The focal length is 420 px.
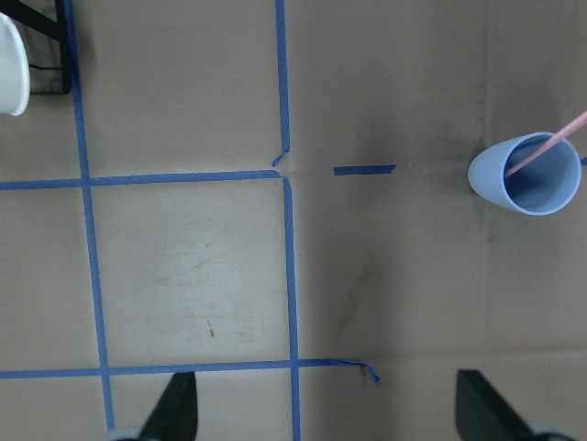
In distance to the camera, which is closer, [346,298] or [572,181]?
[572,181]

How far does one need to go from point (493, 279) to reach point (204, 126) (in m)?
0.40

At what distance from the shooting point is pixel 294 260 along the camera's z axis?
0.52m

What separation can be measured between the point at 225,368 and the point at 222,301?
0.09m

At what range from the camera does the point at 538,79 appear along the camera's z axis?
49.4 centimetres

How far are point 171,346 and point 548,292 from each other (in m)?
0.48

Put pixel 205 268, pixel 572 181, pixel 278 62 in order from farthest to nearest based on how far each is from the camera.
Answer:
pixel 205 268
pixel 278 62
pixel 572 181

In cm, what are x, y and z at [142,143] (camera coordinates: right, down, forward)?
(-18.3, -9.0, 50.1)

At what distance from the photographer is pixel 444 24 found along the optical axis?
485 millimetres

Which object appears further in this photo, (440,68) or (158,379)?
(158,379)

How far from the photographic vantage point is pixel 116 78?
49.1cm

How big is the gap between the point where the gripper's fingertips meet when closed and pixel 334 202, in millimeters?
362

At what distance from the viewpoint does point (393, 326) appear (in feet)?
1.75

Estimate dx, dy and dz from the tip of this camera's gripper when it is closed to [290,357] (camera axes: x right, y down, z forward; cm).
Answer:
(-2.1, 11.6, 37.8)

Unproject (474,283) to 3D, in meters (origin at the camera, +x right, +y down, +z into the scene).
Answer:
(0.220, 0.079, 0.526)

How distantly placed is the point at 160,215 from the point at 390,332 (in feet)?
1.04

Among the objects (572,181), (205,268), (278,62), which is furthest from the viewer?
(205,268)

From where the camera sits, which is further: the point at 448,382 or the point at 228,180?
the point at 448,382

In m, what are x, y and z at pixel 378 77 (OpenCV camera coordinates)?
(0.094, -0.165, 0.492)

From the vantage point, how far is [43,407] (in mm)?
545

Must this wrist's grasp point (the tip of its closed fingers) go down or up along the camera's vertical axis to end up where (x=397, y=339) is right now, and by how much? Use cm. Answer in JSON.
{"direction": "down", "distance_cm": 9.2}

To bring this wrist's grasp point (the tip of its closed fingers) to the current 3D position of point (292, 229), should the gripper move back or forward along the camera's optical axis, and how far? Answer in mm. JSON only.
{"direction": "forward", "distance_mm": 355}

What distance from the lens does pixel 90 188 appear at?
0.51 metres

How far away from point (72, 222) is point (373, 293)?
37.7cm

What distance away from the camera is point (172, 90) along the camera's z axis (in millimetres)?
493

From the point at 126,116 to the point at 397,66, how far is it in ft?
1.05

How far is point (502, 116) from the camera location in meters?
0.50
